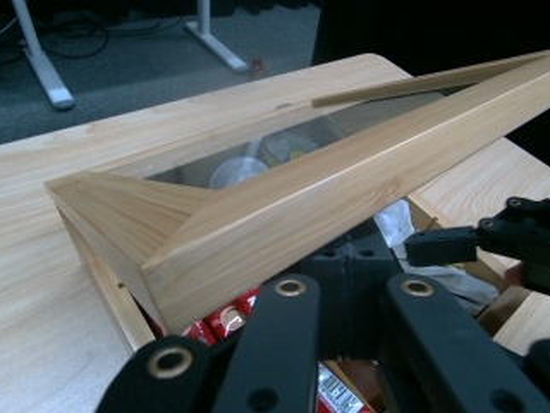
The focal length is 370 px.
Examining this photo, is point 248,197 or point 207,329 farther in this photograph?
point 207,329

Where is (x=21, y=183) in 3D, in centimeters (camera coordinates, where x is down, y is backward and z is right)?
(-2.0, -33.8, -22.2)

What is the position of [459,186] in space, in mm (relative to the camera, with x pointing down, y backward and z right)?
(-23, -420, 214)

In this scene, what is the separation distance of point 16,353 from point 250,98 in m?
0.350

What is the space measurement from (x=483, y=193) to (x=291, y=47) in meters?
1.844

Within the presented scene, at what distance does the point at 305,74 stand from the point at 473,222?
0.305m

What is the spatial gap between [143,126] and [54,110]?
1.202 metres

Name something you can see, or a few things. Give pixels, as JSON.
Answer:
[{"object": "glass-paned wooden lid", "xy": [342, 184]}]

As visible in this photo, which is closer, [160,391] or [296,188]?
[160,391]

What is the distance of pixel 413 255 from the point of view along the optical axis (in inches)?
8.79

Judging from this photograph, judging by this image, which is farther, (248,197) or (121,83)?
(121,83)

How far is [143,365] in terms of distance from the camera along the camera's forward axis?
57 mm

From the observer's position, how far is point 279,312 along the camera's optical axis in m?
0.066

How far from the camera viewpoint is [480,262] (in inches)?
10.11

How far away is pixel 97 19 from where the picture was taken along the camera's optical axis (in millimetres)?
1874

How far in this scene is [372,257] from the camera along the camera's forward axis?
8.0cm

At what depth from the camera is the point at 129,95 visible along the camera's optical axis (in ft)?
4.953

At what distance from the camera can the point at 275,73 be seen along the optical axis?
1833 mm
